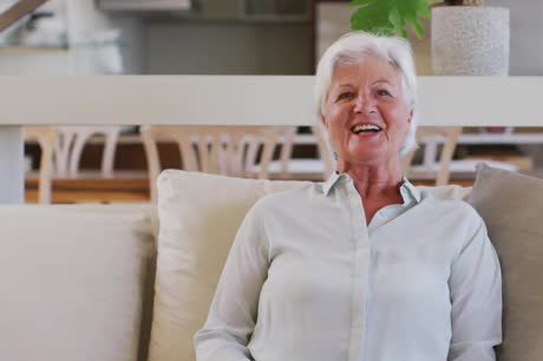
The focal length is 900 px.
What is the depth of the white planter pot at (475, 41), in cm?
218.9
